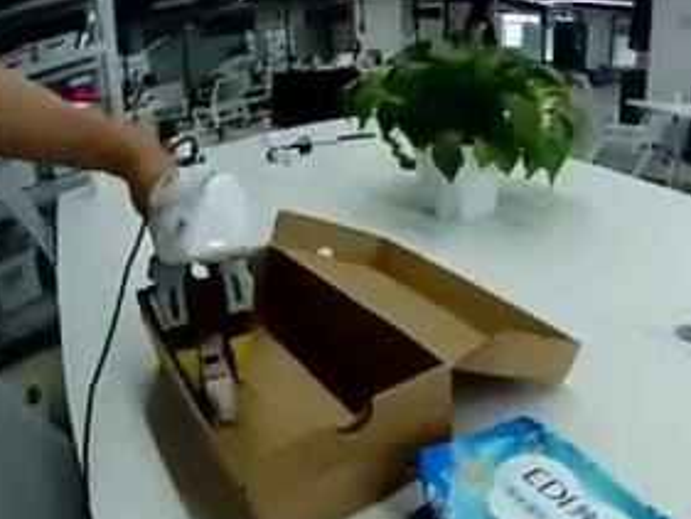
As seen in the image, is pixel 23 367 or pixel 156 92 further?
pixel 156 92

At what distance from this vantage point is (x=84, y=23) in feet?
10.29

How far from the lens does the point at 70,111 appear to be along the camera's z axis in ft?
1.32

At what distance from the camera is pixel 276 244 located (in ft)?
1.84

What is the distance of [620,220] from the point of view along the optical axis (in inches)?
31.98

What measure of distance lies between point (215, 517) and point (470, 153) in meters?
0.64

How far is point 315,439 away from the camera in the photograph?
0.925ft

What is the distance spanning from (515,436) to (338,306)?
187 millimetres

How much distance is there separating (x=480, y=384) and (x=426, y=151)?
1.513ft

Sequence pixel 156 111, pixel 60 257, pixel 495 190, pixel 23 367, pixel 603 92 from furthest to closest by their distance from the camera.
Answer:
pixel 156 111, pixel 603 92, pixel 23 367, pixel 60 257, pixel 495 190

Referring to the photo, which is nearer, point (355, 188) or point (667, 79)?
point (355, 188)

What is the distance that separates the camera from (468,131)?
73.9 centimetres

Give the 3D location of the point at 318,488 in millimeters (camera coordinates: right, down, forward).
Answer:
(-19, 138, 294)

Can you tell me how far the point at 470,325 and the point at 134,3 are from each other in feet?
22.29

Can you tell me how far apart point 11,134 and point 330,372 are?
369 millimetres

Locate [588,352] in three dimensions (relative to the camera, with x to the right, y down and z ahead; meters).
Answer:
(0.241, 0.087, 0.469)

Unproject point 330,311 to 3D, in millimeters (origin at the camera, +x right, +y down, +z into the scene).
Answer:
(-13, 45, 458)

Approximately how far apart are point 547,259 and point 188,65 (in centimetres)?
638.0

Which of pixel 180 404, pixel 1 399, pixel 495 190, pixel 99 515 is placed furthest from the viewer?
pixel 495 190

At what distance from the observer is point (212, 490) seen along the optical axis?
1.174 ft

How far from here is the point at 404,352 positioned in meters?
0.37

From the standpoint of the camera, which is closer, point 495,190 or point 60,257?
point 495,190

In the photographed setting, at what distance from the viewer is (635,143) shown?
2.59m
